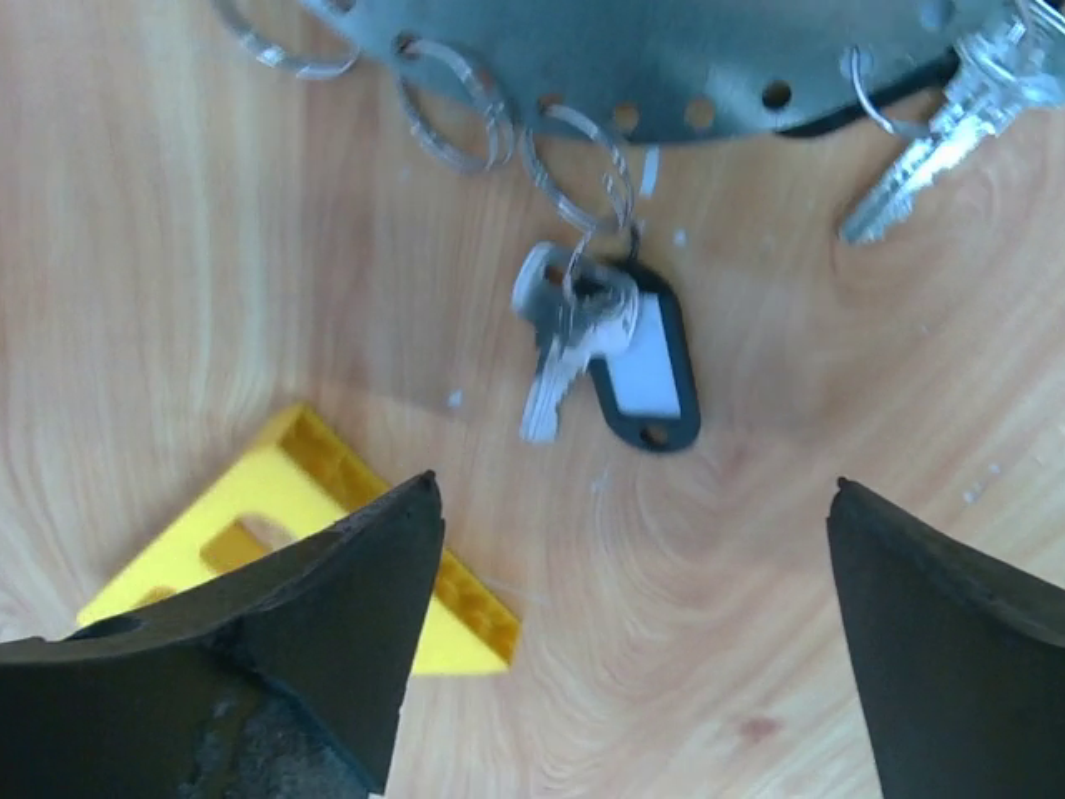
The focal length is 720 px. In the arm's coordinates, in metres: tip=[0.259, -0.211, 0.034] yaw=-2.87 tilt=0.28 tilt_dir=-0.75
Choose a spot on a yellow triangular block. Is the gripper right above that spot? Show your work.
Yellow triangular block: pixel (298, 483)
Going straight down, the gripper lands at: (645, 444)
Error right in the picture ≈ -0.078 m
Error up in the picture ≈ -0.012 m
Picture right, in the arm's axes = (cos(yaw), sin(yaw)) = (cos(-2.87), sin(-2.87)) = (-0.963, -0.268)
Picture up, in the arm's axes = (-sin(yaw), cos(yaw)) = (0.268, -0.963)
Move = error right × picture right + error up × picture up = -0.078 × (-0.963, -0.268) + (-0.012) × (0.268, -0.963) = (0.072, 0.032) m
Goal = tip + move = (0.259, -0.211) + (0.072, 0.032) = (0.331, -0.179) m
Distance to move = √(0.072² + 0.032²) = 0.079 m
Lined up (within 0.02 m)? 0.079 ≥ 0.02, so no
